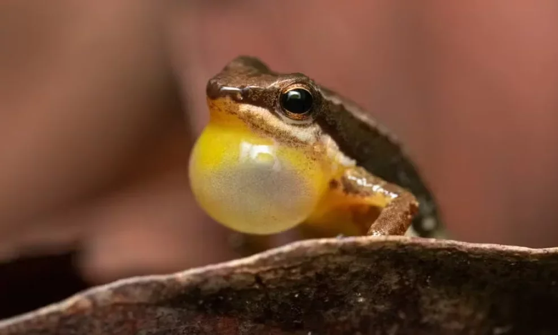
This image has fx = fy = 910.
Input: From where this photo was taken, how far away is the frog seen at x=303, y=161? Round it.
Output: 6 cm
